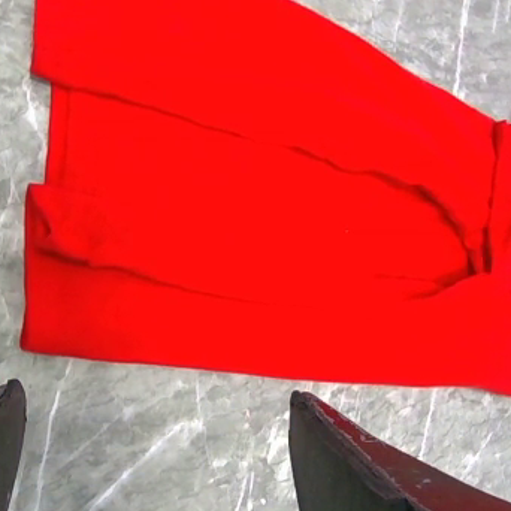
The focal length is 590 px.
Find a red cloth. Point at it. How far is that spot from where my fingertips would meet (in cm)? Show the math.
Where the fingertips would meet: at (155, 402), depth ≈ 14.9 cm
Red cloth: at (265, 202), depth ≈ 37.1 cm
Forward = object depth - fingertip depth = 37.1 - 14.9 = 22.2 cm
Right of the fingertips ≈ 6.1 cm
Down from the fingertips ≈ -10.0 cm
Total distance = √(forward² + right² + down²) = √(22.2² + 6.1² + (-10.0)²) = 25.1 cm
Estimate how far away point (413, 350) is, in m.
0.426
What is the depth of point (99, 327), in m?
0.311
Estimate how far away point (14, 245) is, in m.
0.295
